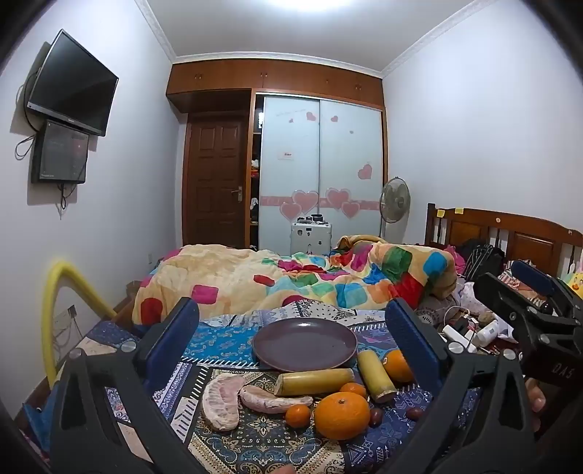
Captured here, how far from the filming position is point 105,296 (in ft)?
3.62

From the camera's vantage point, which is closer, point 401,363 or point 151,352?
point 151,352

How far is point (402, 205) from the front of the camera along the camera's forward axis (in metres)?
1.88

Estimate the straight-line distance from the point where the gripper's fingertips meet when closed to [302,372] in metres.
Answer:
0.21

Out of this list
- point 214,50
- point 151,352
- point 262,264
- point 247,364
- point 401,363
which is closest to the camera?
point 151,352

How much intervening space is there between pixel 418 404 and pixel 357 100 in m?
2.71

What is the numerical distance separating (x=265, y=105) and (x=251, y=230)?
4.426 feet

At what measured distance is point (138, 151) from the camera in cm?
154.8

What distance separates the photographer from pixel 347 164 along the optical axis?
2.28 metres

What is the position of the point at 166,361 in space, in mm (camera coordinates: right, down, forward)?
(-52, 52, 71)

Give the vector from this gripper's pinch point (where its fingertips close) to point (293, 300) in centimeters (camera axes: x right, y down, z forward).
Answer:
(0.3, 15.9, 51.4)

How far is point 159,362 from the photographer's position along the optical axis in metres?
0.07

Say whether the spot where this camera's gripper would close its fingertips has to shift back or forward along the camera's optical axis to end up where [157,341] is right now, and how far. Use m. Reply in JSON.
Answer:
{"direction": "back", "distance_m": 0.060}

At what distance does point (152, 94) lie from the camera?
1.56 metres

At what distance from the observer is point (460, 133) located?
47.49 inches

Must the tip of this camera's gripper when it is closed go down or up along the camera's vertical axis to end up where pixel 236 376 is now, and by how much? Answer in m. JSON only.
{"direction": "down", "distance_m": 0.182}

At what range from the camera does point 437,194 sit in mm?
1571

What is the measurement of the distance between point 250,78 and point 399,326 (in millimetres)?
2612

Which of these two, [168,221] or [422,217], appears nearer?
[422,217]

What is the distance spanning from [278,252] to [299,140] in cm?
118.5

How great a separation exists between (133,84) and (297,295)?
2007 mm

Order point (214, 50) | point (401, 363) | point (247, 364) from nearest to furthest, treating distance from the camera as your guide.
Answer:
1. point (401, 363)
2. point (247, 364)
3. point (214, 50)

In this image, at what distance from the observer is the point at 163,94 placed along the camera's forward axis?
5.846ft

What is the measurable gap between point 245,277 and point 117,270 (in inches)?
49.31

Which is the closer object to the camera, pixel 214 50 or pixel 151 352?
pixel 151 352

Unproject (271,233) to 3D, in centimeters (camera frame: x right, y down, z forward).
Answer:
(-21.0, -1.5, 227.9)

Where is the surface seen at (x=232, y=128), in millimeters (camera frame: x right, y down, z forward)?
(-770, -1383, 2594)
